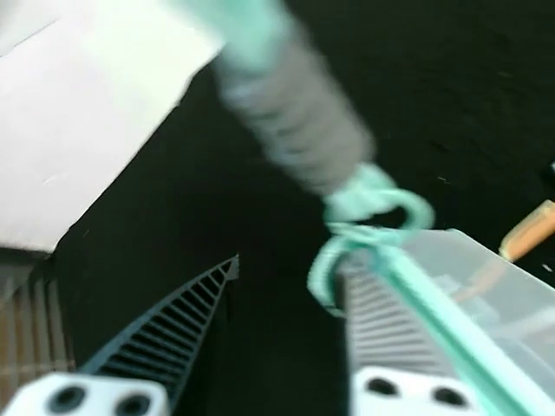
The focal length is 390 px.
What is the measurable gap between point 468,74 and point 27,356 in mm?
592

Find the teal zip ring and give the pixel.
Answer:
[377,212]

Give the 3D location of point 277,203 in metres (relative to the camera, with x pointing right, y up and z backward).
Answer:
(0.007, 0.000, -0.350)

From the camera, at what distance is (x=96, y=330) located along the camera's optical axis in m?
0.456

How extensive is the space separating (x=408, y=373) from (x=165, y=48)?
0.421 meters

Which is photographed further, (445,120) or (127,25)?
(127,25)

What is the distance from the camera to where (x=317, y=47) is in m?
0.344

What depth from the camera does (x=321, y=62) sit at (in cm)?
34.1

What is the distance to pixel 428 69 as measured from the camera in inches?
11.80

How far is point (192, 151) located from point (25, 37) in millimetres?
215

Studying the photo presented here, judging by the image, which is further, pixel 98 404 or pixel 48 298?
pixel 48 298

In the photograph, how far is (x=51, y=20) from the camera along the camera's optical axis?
414 millimetres

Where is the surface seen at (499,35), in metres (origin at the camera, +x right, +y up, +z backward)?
(0.163, 0.118, -0.278)

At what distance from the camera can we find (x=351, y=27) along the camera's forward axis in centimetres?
33.2

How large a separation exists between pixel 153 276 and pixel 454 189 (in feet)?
0.987

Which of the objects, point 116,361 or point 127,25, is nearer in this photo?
point 116,361

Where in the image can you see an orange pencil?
(529, 235)

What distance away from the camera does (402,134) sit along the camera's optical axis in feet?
0.996

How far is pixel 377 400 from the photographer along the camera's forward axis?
74 mm
